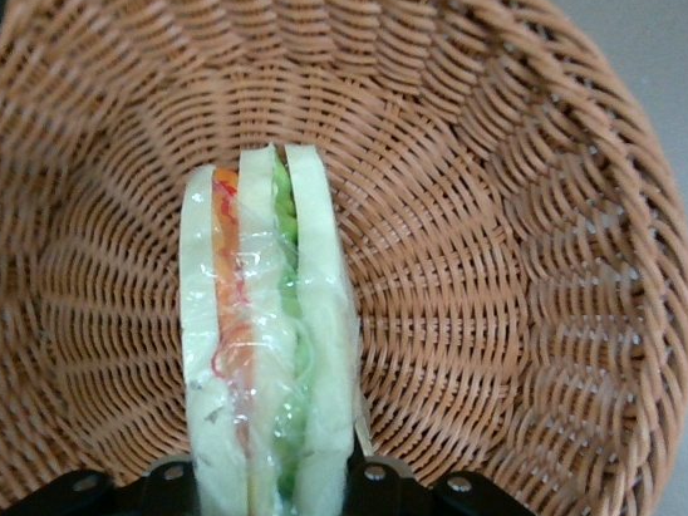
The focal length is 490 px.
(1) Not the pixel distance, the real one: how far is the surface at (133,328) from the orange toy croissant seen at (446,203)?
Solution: There isn't an orange toy croissant in this view.
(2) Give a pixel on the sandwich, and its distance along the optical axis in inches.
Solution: (265,338), 4.7 inches
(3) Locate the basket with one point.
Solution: (486,289)
